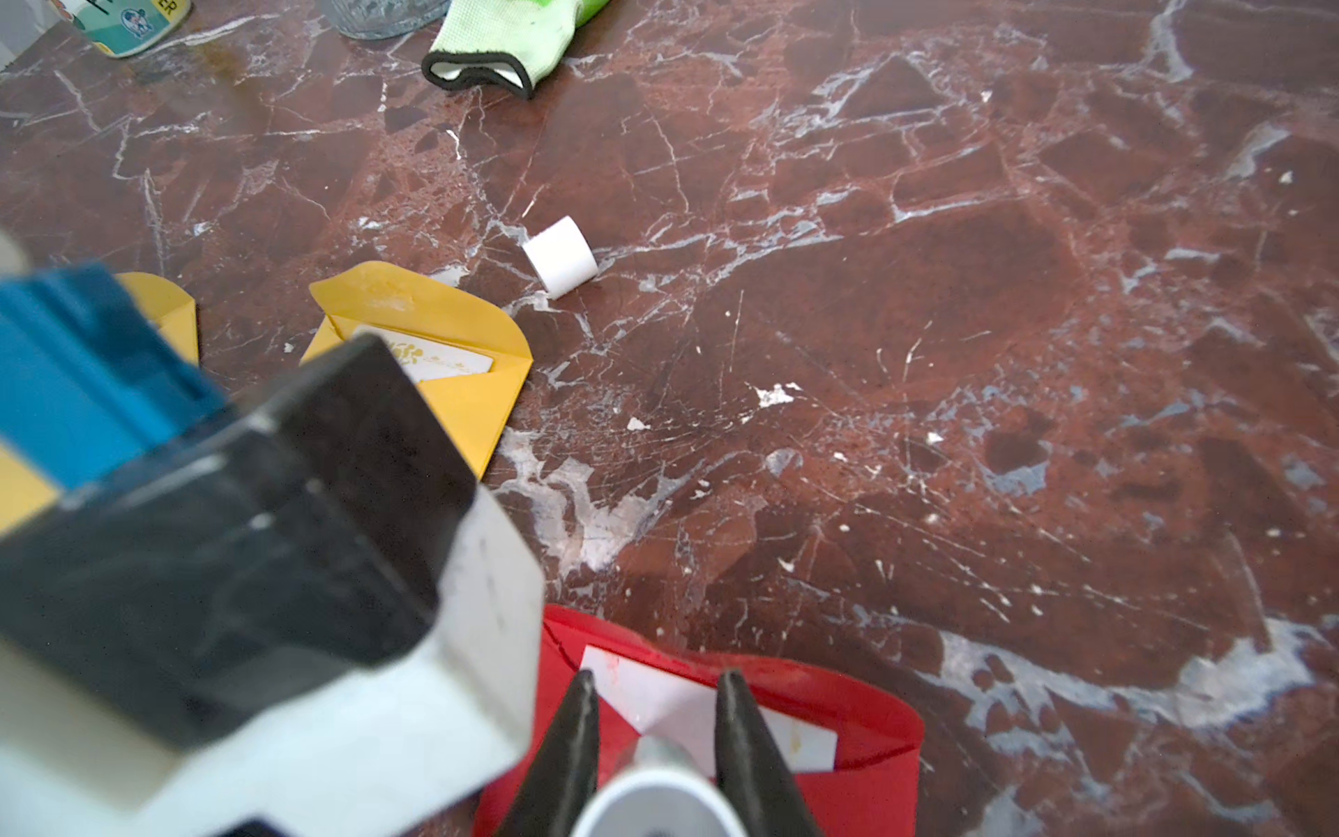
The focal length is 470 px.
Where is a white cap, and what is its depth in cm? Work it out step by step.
Location: (560, 254)
Opposite edges: (536, 271), (586, 243)
Size in the image = √((586 − 536)² + (271 − 243)²) = 57 px
True size ≈ 2.2 cm
Distance = focal length × true size / size in the image = 470 × 2.2 / 57 = 18.1 cm
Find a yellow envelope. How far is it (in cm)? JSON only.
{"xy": [383, 294], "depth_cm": 18.5}
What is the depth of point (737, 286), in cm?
19.0
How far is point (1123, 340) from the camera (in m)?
0.155
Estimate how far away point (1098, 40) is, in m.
0.209
